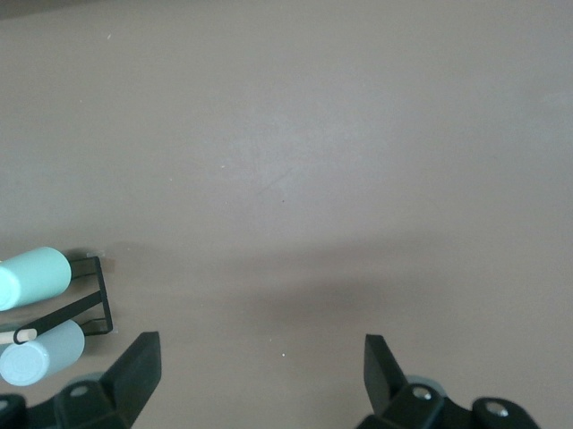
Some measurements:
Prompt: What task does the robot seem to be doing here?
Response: It seems to be handling or tidying the light-coloured cylinders and the black rack they lie by.

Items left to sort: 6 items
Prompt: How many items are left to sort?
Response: There are 6 items left to sort.

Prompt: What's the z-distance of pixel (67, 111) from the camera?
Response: 0.560 m

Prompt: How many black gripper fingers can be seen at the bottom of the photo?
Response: Two gripper fingers

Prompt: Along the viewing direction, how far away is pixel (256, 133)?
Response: 0.552 m

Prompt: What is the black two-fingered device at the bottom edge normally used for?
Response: Gripping and picking up objects

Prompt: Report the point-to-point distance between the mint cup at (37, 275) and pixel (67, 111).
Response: 0.275 m

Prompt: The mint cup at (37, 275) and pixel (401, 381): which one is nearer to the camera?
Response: pixel (401, 381)

